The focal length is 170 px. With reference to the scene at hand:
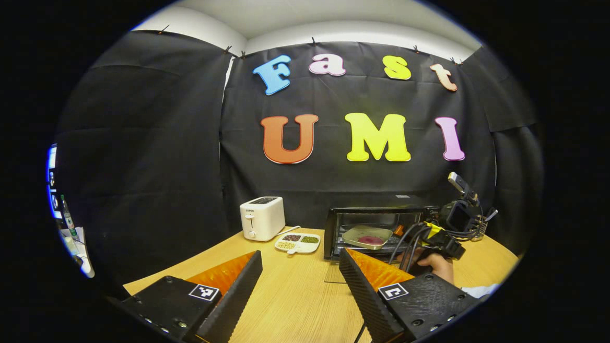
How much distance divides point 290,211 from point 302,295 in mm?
540

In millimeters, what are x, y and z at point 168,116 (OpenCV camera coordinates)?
(-633, -305, 543)

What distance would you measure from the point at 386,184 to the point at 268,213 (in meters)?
0.547

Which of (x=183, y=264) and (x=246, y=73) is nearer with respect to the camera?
(x=183, y=264)

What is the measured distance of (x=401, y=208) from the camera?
0.384 metres

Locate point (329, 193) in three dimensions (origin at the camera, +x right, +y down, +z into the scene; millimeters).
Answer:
(115, 117, 772)

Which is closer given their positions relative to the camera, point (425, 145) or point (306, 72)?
point (425, 145)

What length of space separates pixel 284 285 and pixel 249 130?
2.671ft

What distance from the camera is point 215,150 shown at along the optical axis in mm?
789

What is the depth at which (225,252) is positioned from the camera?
45.1 centimetres

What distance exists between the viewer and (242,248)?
49.5 cm

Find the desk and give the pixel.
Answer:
[294,308]

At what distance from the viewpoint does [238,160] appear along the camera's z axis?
82.7 cm

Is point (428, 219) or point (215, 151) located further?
point (215, 151)

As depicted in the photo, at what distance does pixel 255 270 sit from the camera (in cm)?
11.2

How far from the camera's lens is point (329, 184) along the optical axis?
2.548ft

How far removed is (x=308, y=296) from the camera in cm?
27.3

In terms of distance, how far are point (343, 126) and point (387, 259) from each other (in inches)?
27.28
